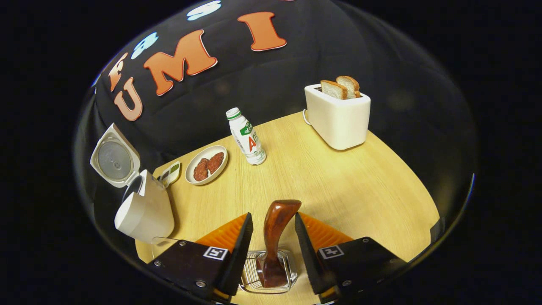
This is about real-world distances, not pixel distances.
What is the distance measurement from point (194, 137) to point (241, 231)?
2.461ft

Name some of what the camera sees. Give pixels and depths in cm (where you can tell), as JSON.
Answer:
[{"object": "bottle", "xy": [247, 136], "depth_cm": 34.5}, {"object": "wooden spoon", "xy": [274, 237], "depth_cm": 11.9}, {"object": "wire chopstick holder", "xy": [254, 271]}, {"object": "toaster", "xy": [338, 116], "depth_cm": 27.2}, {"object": "tabletop", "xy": [338, 182], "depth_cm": 28.2}]

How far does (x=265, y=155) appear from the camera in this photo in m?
0.42

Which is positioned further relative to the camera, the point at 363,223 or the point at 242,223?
the point at 363,223

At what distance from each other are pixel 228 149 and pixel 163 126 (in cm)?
48.4

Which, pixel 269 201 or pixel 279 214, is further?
pixel 269 201

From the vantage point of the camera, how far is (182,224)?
0.31 metres

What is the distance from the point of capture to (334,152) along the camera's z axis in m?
0.35

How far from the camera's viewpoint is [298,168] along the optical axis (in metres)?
0.35

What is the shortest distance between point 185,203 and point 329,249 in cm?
48.0

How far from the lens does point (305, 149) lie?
1.308ft

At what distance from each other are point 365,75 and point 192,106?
999 mm

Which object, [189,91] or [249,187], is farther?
[189,91]

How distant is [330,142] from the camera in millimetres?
348

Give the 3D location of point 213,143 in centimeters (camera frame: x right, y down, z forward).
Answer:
(-30.6, -6.7, 64.5)

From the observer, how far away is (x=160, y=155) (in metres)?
0.72

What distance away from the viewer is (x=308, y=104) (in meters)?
0.41

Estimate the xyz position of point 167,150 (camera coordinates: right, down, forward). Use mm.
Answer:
(-696, -40, 703)
